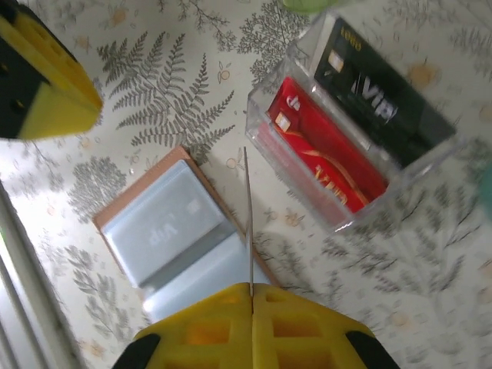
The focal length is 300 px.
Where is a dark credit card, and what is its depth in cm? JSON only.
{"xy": [374, 95], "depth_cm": 16.9}
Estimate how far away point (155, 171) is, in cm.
24.6
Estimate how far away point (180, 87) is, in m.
0.255
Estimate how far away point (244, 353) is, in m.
0.056
